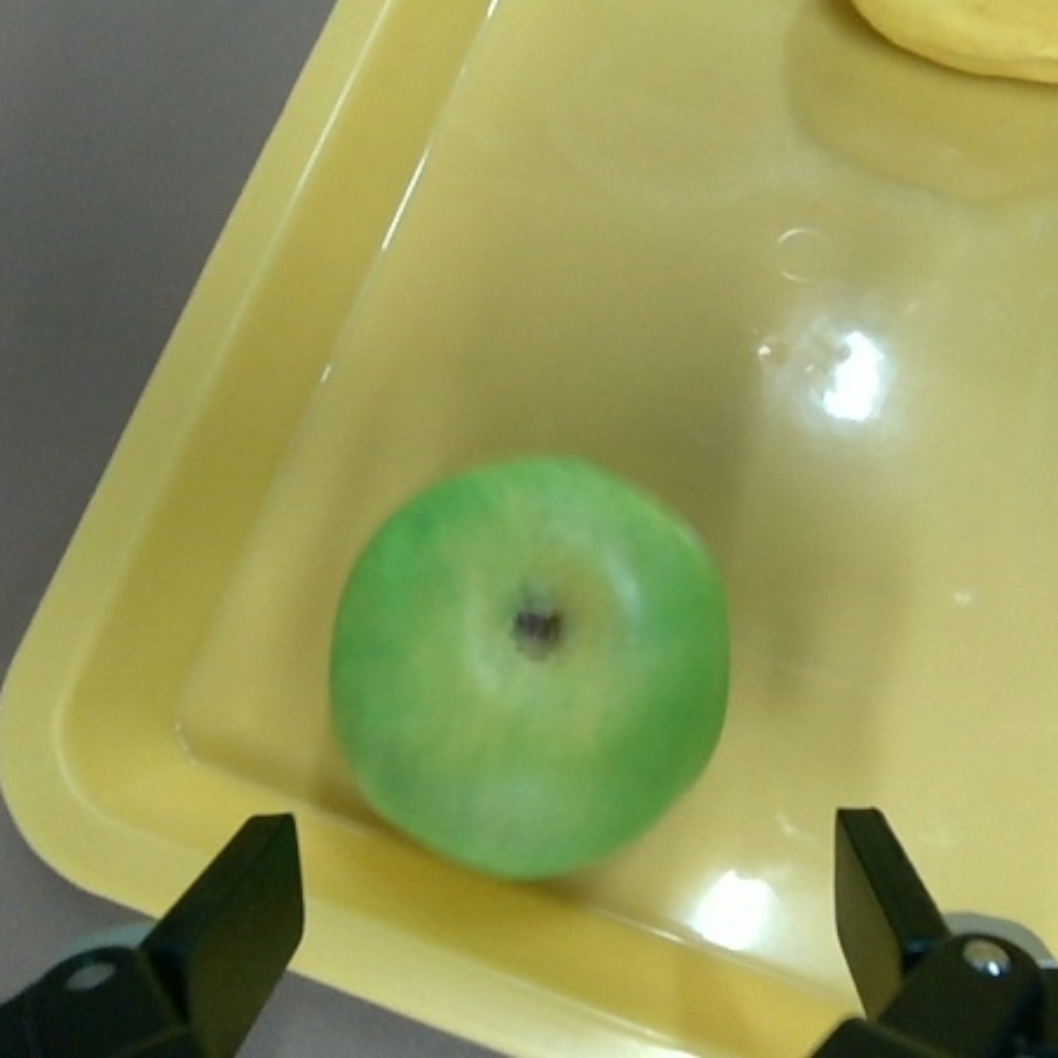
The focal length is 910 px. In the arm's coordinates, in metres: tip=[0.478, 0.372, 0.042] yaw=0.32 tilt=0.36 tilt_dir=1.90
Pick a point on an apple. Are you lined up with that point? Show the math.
Apple: at (531, 658)
Where the gripper would land: (567, 829)
Gap right in the picture ≈ -0.004 m
Gap up in the picture ≈ 0.029 m
Picture right, in the arm's axes = (cos(yaw), sin(yaw)) = (cos(0.32), sin(0.32)) = (0.949, 0.315)
Picture up, in the arm's axes = (-sin(yaw), cos(yaw)) = (-0.315, 0.949)
Move = gap right · picture right + gap up · picture up = -0.004 · (0.949, 0.315) + 0.029 · (-0.315, 0.949) = (-0.013, 0.026) m
Goal = tip + move = (0.478, 0.372) + (-0.013, 0.026) = (0.465, 0.398) m
Length of the move = √((-0.013)² + 0.026²) = 0.029 m
Lined up (within 0.02 m)? 0.029 ≥ 0.02, so no
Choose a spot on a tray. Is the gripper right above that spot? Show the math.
Tray: at (988, 367)
Where the gripper would land: (567, 829)
Gap right in the picture ≈ 0.104 m
Gap up in the picture ≈ 0.105 m
Picture right, in the arm's axes = (cos(yaw), sin(yaw)) = (cos(0.32), sin(0.32)) = (0.949, 0.315)
Picture up, in the arm's axes = (-sin(yaw), cos(yaw)) = (-0.315, 0.949)
Move = gap right · picture right + gap up · picture up = 0.104 · (0.949, 0.315) + 0.105 · (-0.315, 0.949) = (0.066, 0.132) m
Goal = tip + move = (0.478, 0.372) + (0.066, 0.132) = (0.544, 0.504) m
Length of the move = √(0.066² + 0.132²) = 0.148 m
Lined up (within 0.02 m)? 0.148 ≥ 0.02, so no
